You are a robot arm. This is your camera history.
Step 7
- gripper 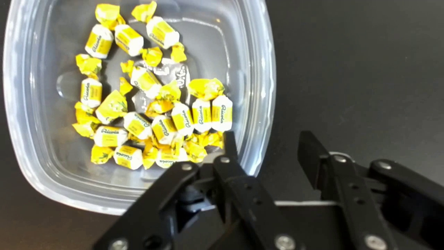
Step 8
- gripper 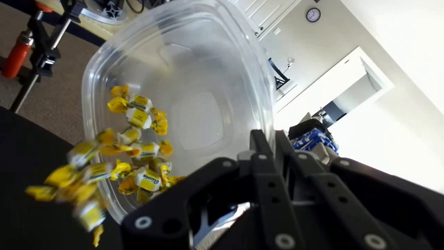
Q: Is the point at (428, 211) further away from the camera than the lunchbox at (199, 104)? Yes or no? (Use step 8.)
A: no
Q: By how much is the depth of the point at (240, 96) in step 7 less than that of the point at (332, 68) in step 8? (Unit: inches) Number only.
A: 163.2
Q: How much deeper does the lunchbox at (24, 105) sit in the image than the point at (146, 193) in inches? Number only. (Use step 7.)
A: 3.5
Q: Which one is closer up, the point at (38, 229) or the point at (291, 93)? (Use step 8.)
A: point at (38, 229)
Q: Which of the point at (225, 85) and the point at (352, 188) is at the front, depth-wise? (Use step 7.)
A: point at (352, 188)
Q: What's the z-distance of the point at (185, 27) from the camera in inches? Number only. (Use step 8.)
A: 8.3
